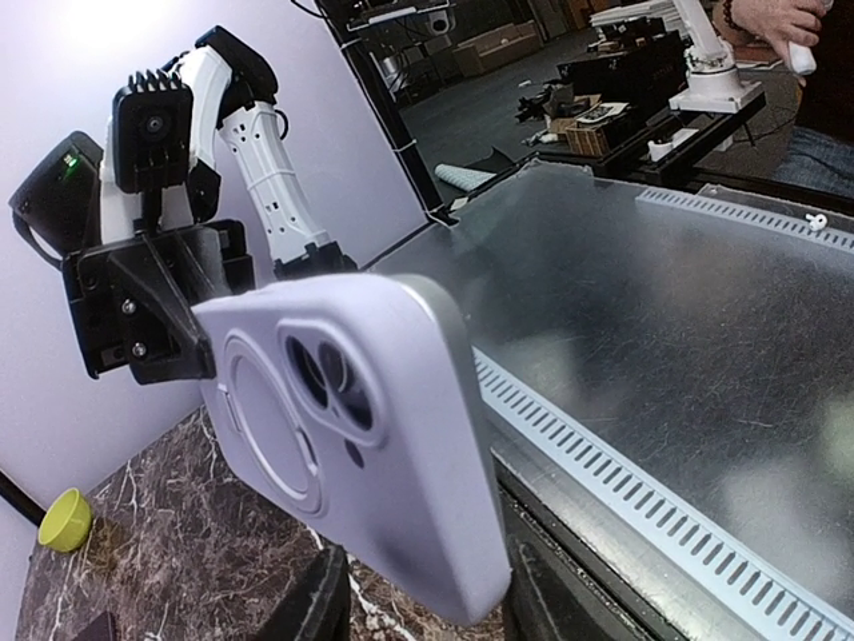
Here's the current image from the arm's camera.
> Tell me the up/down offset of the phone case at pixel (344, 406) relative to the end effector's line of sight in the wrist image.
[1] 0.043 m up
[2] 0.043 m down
1
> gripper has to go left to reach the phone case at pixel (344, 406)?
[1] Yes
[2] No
1
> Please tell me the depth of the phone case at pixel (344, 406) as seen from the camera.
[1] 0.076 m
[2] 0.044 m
1
